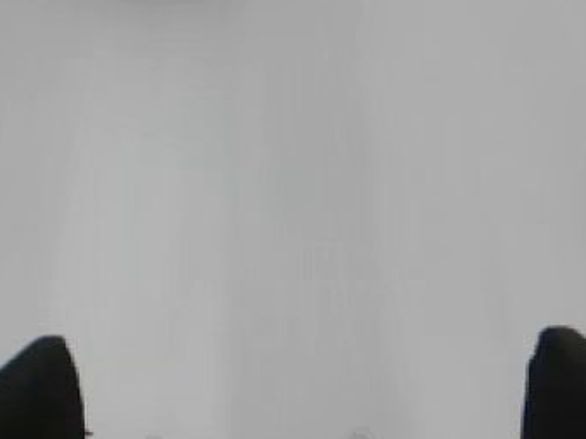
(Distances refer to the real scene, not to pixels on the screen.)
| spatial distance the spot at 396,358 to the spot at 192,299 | 0.078 m |
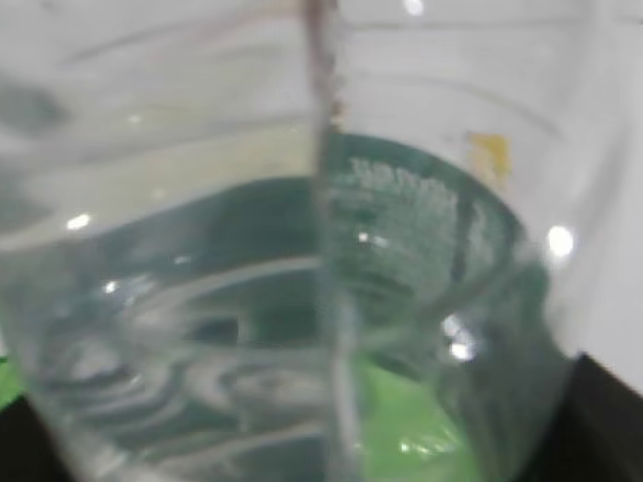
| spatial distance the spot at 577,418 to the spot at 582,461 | 0.005 m |
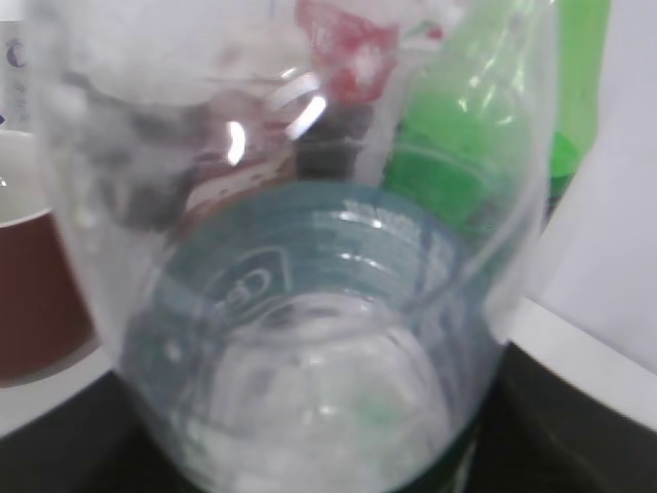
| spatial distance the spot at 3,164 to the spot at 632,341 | 0.366 m |
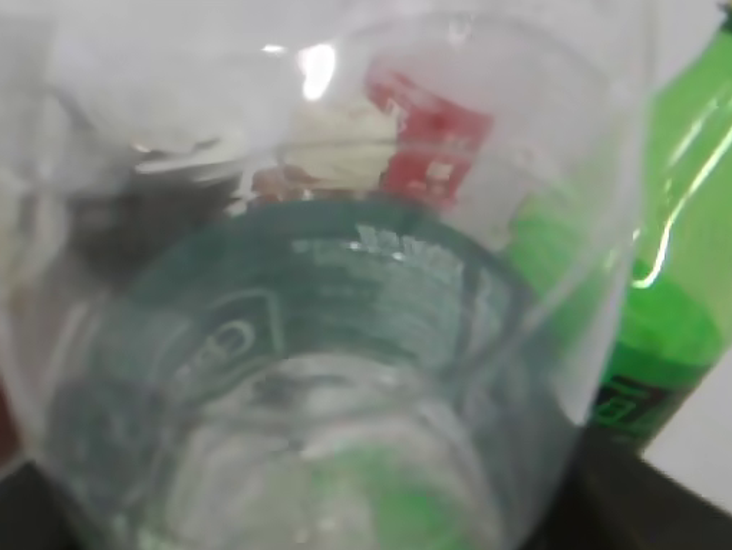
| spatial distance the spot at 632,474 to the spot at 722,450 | 0.285 m |
